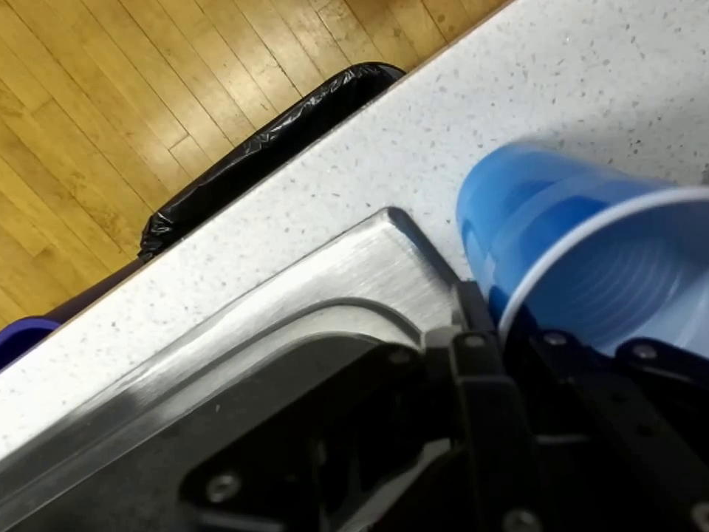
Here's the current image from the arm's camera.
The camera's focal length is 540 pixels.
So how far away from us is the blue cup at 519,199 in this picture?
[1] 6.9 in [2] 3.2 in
1
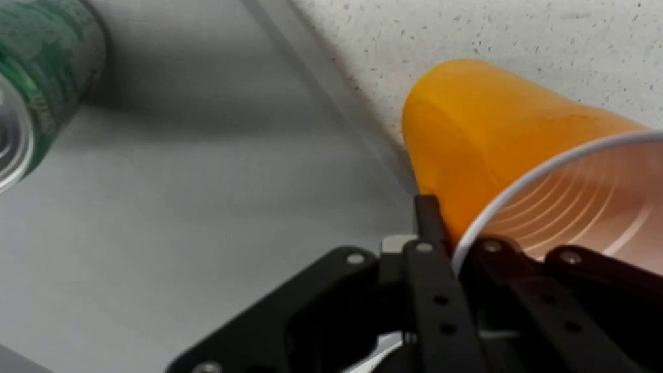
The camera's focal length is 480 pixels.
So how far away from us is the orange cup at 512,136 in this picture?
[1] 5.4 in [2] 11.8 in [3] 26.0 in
1
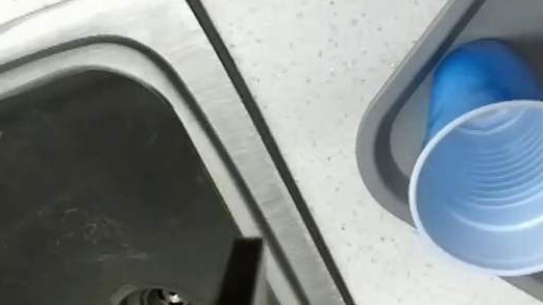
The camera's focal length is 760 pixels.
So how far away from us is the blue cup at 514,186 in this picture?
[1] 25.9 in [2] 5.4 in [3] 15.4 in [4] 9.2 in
3
